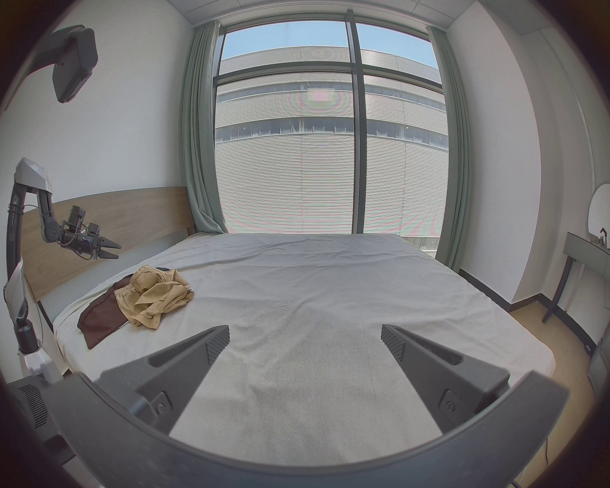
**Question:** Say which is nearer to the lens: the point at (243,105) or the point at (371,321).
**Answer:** the point at (371,321)

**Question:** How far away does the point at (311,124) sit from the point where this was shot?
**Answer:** 130 centimeters

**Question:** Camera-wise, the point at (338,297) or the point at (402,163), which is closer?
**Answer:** the point at (338,297)

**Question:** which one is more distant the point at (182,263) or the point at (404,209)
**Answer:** the point at (404,209)

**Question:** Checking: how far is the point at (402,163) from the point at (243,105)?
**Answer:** 159 centimeters

